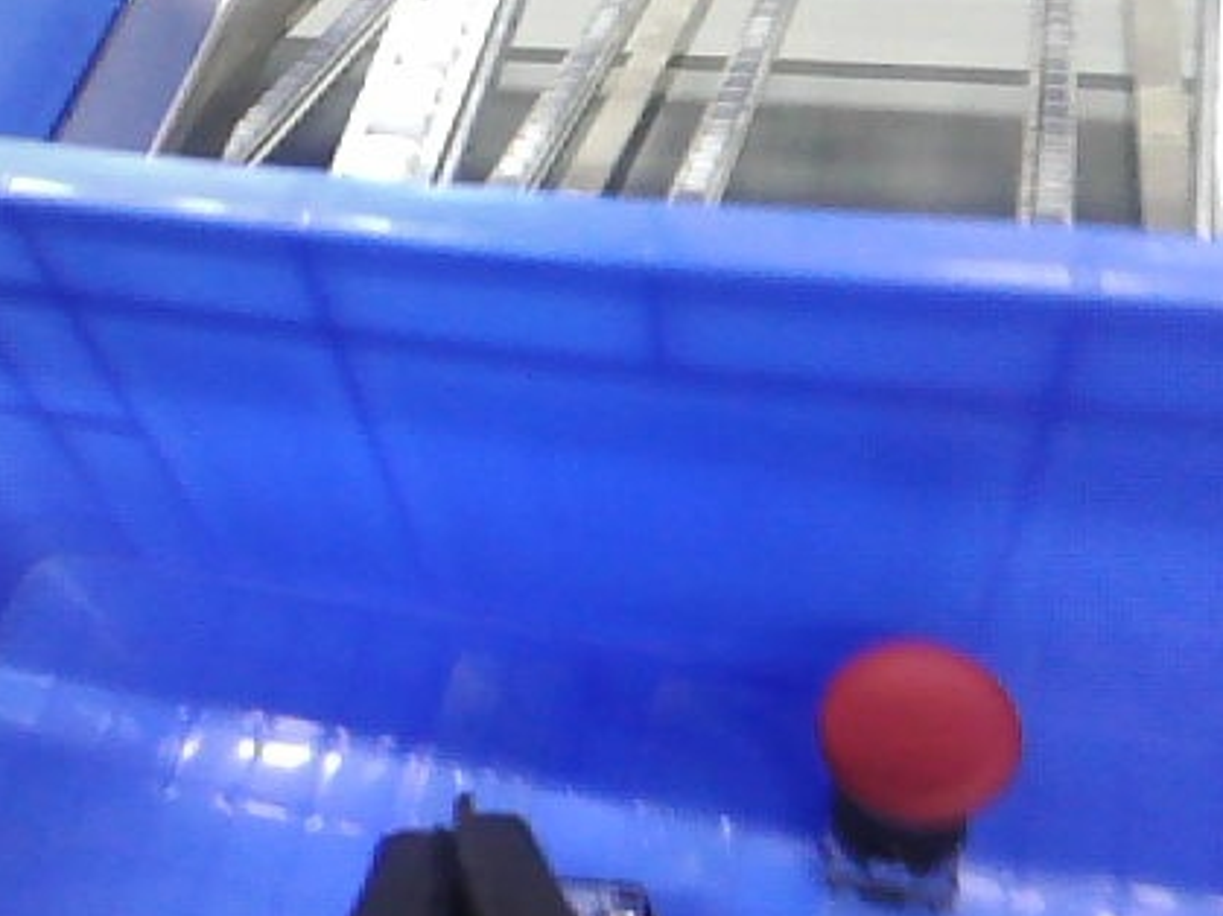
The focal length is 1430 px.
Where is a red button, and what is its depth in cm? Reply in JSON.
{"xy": [920, 727], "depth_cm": 28.7}
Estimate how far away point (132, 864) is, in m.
0.381
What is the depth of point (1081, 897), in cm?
33.7
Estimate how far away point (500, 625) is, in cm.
39.4
